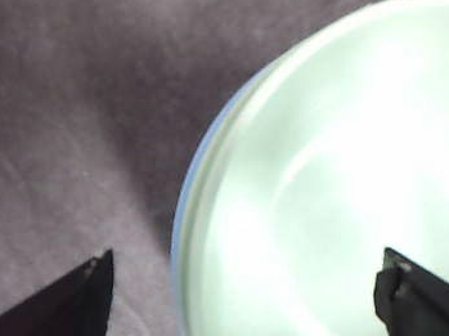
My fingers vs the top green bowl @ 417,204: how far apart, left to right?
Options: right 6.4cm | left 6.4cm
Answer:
right 6.4cm
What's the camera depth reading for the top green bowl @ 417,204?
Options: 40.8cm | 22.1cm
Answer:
22.1cm
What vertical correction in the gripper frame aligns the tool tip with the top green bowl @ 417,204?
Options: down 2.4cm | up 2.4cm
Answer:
down 2.4cm
